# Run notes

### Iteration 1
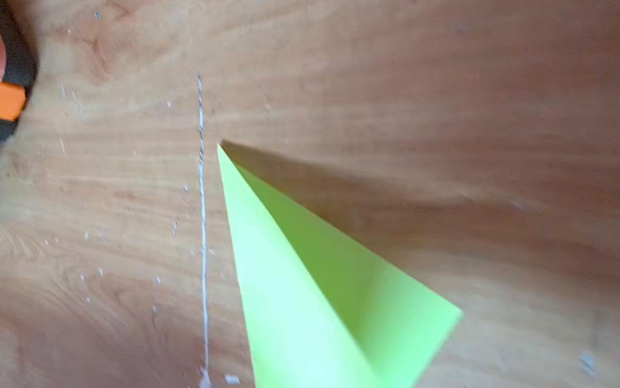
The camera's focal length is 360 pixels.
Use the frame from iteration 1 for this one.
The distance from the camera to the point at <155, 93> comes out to 237 millimeters.
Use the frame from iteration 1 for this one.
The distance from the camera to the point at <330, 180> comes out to 177 millimeters.

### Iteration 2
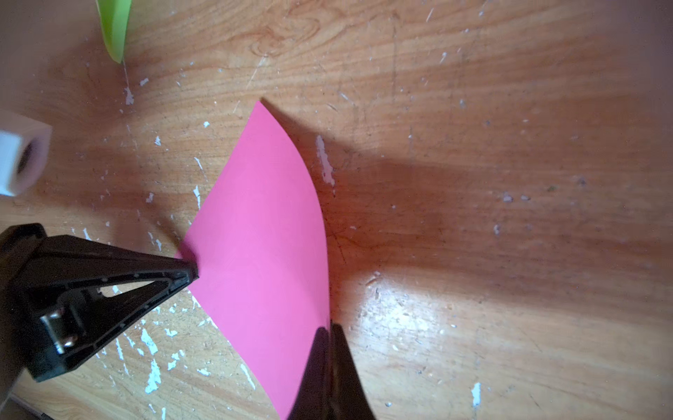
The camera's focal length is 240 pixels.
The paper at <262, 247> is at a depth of 156 millimeters.
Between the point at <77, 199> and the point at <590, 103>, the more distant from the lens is the point at <77, 199>.
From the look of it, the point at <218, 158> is 164 millimeters from the camera.
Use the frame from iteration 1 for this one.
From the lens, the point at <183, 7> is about 230 millimeters away.
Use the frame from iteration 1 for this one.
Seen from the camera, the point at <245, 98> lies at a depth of 203 millimeters.
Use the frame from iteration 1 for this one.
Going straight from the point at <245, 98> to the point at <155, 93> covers 79 millimeters.
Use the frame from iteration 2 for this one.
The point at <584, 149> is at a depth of 97 millimeters.
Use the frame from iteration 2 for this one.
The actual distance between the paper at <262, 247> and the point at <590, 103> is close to 174 millimeters.
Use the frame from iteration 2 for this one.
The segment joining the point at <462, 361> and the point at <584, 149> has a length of 107 millimeters.
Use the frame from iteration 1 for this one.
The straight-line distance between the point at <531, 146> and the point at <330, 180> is 75 millimeters.
